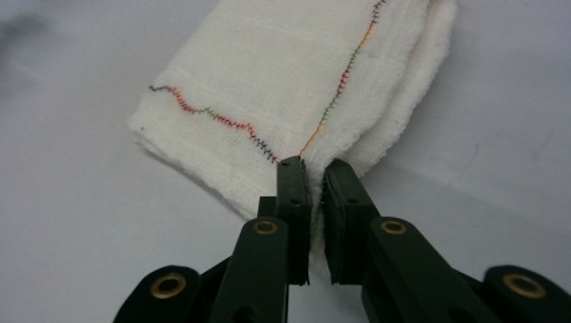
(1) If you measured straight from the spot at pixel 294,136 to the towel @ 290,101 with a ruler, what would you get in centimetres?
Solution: 1.9 centimeters
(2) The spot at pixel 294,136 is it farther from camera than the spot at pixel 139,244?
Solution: no
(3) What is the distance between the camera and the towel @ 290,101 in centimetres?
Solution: 11.8 centimeters
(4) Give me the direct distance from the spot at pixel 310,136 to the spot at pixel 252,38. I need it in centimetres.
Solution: 8.3 centimeters
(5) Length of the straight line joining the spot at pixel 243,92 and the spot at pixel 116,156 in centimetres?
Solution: 9.6 centimeters
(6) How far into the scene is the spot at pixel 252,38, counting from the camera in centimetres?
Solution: 15.6 centimeters
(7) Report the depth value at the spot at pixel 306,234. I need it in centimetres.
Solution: 7.6 centimeters
